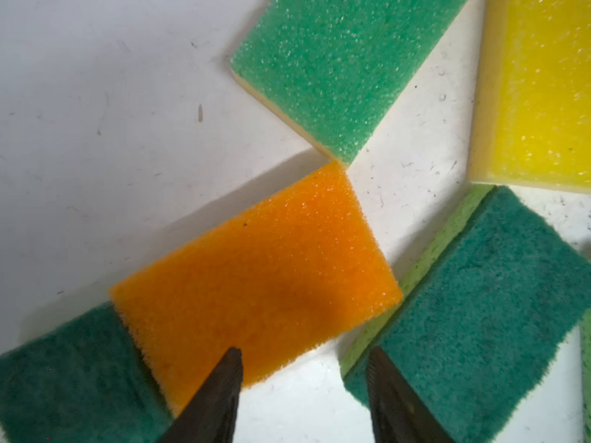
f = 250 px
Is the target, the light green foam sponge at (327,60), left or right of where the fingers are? Right.
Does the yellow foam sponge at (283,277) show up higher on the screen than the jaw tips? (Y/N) Y.
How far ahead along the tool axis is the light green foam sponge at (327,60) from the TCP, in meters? ~0.064 m.
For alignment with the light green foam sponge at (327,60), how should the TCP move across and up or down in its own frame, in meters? Right 0.012 m, up 0.095 m.
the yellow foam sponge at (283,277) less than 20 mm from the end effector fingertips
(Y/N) N.
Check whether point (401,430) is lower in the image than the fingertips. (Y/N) Y.
